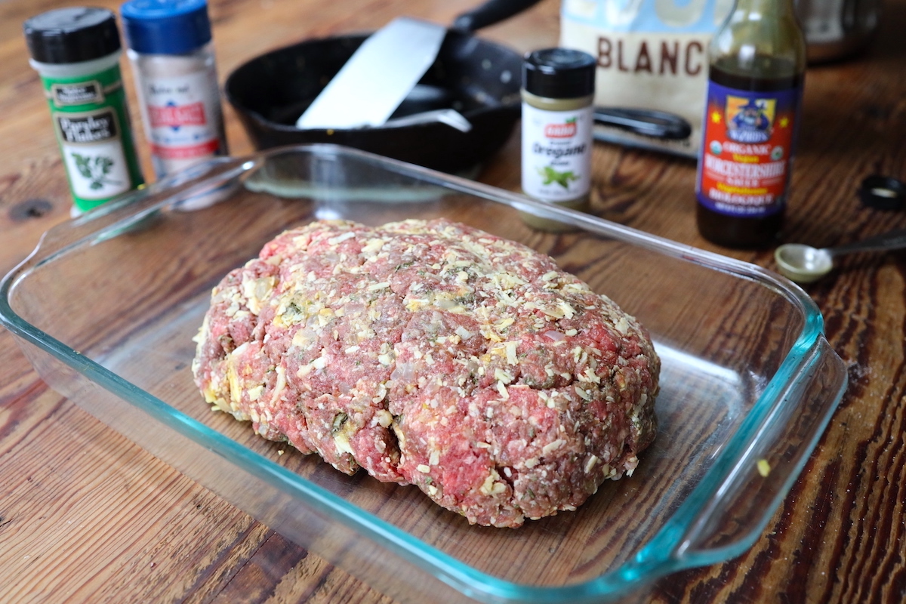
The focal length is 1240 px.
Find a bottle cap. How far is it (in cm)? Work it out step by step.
Position in the image: (72, 35)
Opposite edges: (26, 38), (118, 32)
Size in the image = sqrt((118 - 26)**2 + (38 - 32)**2) = 92 px
True size ~ 4.9 cm
Distance = focal length * true size / size in the image = 1240 * 4.9 / 92 = 66.0 cm
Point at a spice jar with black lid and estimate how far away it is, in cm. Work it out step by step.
Position in the image: (86, 100)
Opposite edges: (64, 9), (108, 199)
Size in the image = sqrt((108 - 64)**2 + (199 - 9)**2) = 195 px
True size ~ 10.5 cm
Distance = focal length * true size / size in the image = 1240 * 10.5 / 195 = 66.8 cm
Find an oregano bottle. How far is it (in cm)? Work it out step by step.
Position in the image: (557, 130)
Opposite edges: (556, 229), (559, 48)
Size in the image = sqrt((559 - 556)**2 + (229 - 48)**2) = 181 px
True size ~ 9.6 cm
Distance = focal length * true size / size in the image = 1240 * 9.6 / 181 = 65.8 cm
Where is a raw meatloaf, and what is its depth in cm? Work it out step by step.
Position in the image: (432, 365)
Opposite edges: (211, 310), (653, 419)
Size in the image = sqrt((653 - 211)**2 + (419 - 310)**2) = 455 px
True size ~ 19.3 cm
Distance = focal length * true size / size in the image = 1240 * 19.3 / 455 = 52.6 cm
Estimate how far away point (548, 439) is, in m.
0.50
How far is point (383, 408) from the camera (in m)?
0.52
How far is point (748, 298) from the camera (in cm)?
58.1
